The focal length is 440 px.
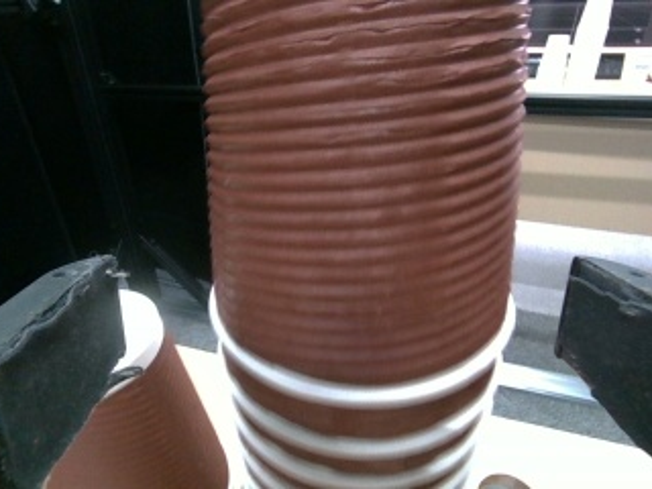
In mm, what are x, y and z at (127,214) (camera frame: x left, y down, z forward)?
(642, -95, 1397)

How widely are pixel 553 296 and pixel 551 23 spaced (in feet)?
3.103

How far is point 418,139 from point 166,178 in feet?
4.832

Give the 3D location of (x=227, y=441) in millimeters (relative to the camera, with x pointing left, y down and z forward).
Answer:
(94, 187, 415)

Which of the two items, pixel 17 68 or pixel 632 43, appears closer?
pixel 17 68

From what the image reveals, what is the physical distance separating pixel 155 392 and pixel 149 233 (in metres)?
1.503

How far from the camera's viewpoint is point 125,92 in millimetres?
1219

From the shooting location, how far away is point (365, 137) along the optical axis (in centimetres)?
8.4

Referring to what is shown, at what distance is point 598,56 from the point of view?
4.225 feet

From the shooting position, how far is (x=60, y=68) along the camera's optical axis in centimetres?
115.0

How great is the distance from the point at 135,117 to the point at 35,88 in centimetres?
27.8

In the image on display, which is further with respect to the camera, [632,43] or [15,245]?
[632,43]

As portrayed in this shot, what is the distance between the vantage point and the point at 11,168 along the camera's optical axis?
110.5cm

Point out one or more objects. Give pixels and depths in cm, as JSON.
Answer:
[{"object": "top cup", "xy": [365, 174], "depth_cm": 8.6}]

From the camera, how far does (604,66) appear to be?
1329mm

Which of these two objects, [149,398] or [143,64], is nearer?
[149,398]

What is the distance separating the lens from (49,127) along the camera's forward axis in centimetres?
117.2

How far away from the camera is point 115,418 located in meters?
0.160
